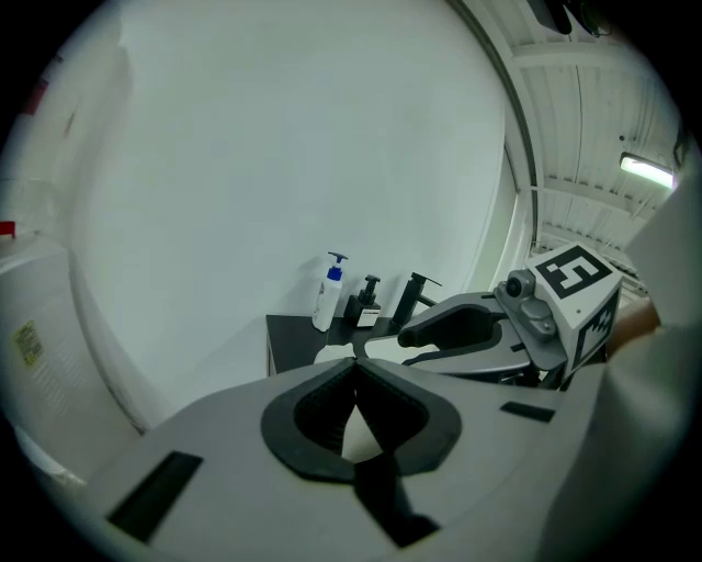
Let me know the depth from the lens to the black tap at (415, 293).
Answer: 49.6cm
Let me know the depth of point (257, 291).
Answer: 33.1cm
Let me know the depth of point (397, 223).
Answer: 46.2cm
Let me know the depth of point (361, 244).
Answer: 42.6cm
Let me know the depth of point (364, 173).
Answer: 36.1cm
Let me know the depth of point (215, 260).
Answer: 26.8cm
